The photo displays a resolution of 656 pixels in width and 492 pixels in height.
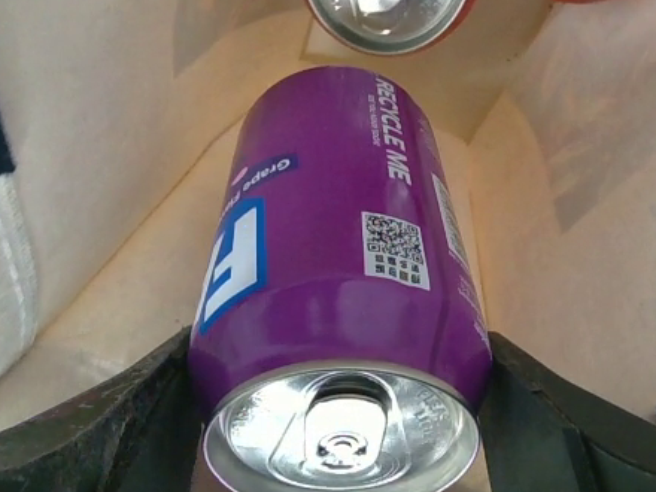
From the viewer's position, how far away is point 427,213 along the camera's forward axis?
12.7 cm

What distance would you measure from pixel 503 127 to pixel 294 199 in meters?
0.204

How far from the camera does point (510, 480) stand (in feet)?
0.357

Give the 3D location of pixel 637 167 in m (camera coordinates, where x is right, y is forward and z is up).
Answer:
(0.097, 0.178, 0.025)

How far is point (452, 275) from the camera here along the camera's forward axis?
11.7 cm

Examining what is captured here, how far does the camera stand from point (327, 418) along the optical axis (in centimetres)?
10.4

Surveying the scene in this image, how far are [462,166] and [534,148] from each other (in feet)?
0.216

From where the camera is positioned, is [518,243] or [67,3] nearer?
[67,3]

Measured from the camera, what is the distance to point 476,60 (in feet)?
1.010

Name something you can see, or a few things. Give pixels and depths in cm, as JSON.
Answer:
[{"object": "glossy purple can", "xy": [340, 266], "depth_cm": 10.7}]

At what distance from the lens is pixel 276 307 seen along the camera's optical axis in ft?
0.341

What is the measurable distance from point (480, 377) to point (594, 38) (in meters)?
0.194

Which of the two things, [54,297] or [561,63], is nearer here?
[54,297]

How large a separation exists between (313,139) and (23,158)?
6.1cm

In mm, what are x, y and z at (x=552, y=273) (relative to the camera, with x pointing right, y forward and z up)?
(75, 190, -9)

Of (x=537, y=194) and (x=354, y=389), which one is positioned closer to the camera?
(x=354, y=389)

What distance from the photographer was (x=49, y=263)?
14.1cm

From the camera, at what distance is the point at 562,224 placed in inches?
7.89
